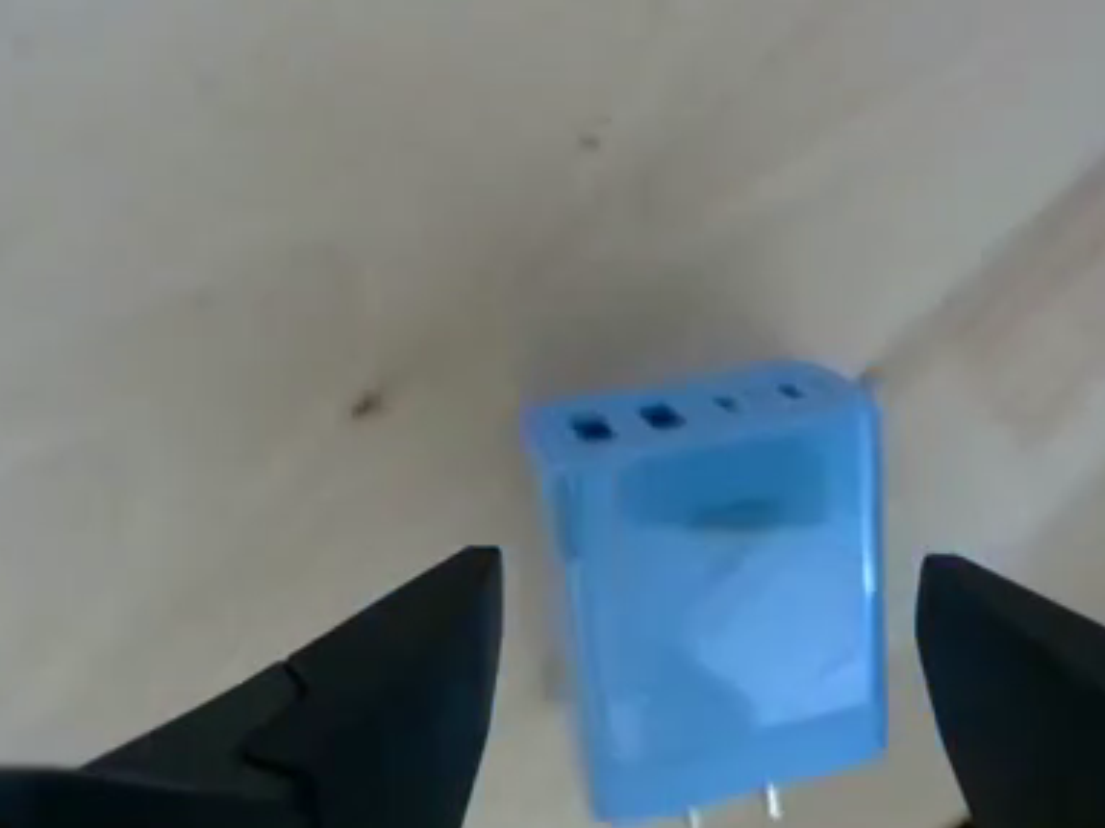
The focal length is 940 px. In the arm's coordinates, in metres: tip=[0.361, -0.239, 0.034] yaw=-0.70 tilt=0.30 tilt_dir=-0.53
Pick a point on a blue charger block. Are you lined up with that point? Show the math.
Blue charger block: pixel (711, 474)
Where the gripper would land: (684, 565)
Offset right in the picture ≈ 0.003 m
Offset up in the picture ≈ 0.012 m
Picture right, in the arm's axes = (cos(yaw), sin(yaw)) = (cos(-0.70), sin(-0.70)) = (0.765, -0.644)
Picture up, in the arm's axes = (-sin(yaw), cos(yaw)) = (0.644, 0.765)
Move = offset right × picture right + offset up × picture up = 0.003 × (0.765, -0.644) + 0.012 × (0.644, 0.765) = (0.010, 0.007) m
New position = tip + move = (0.361, -0.239) + (0.010, 0.007) = (0.371, -0.232) m
Distance to move = √(0.010² + 0.007²) = 0.012 m
Lined up (within 0.02 m)? 0.012 < 0.02, so yes
